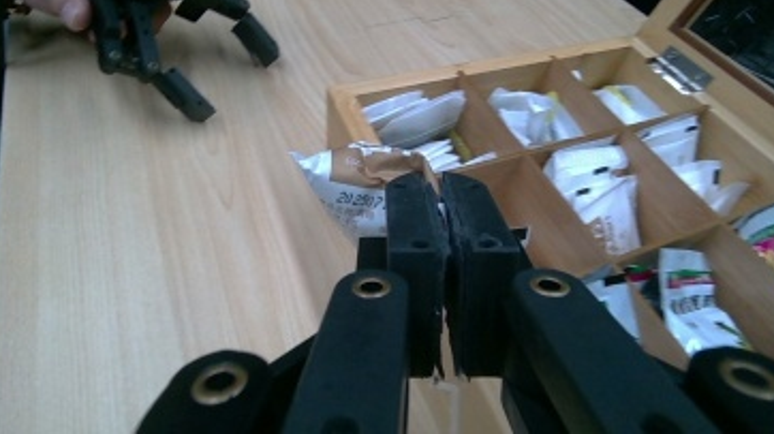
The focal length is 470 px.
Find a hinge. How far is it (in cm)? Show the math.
Pixel: (676, 69)
Opposite edges: (659, 56), (703, 89)
Apparent size = √((703 - 659)² + (89 - 56)²) = 55 px
Real size ≈ 3.7 cm
Depth = focal length × real size / apparent size = 470 × 3.7 / 55 = 31.6 cm
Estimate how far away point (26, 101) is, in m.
0.335
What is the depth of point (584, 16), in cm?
49.8
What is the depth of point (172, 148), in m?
0.317
